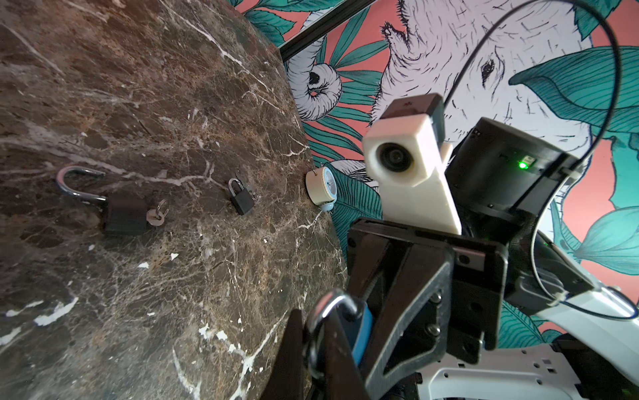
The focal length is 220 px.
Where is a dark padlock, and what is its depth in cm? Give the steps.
Pixel: (240, 199)
Edges: (230, 179), (248, 210)
Size in the image = √((248 - 230)² + (210 - 179)²) = 36 px
Actual size ≈ 5.1 cm
Depth = focal length · actual size / size in the image = 220 · 5.1 / 36 = 31.2 cm
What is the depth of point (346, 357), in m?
0.07
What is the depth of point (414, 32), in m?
0.60
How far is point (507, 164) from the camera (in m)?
0.17
